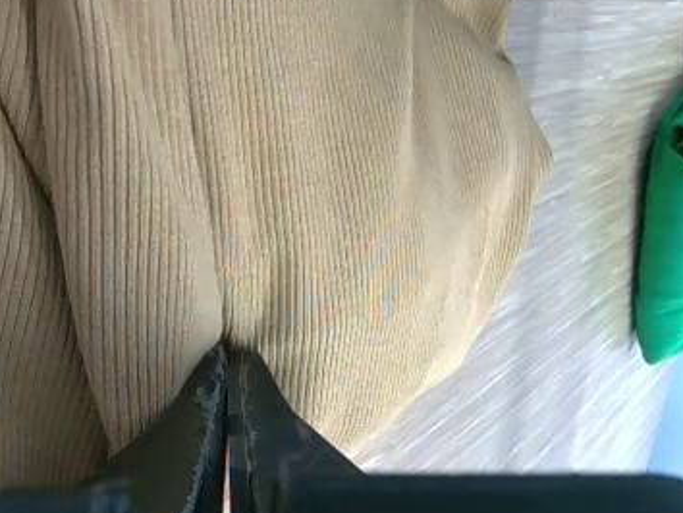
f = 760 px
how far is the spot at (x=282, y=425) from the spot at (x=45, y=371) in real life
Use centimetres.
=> 4.3cm
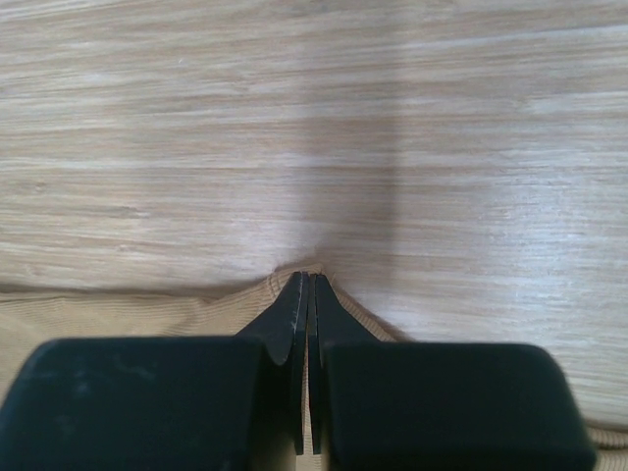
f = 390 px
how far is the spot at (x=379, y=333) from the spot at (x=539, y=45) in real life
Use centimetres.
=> 11.4cm
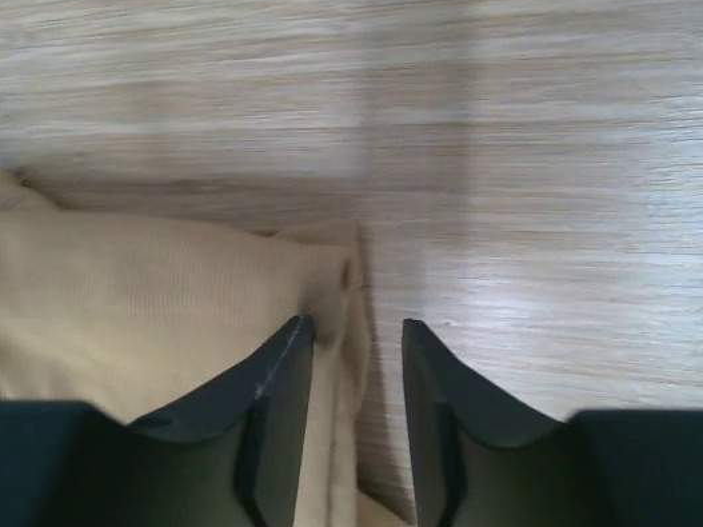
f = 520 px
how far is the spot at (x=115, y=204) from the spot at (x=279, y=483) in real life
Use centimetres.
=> 15.6cm
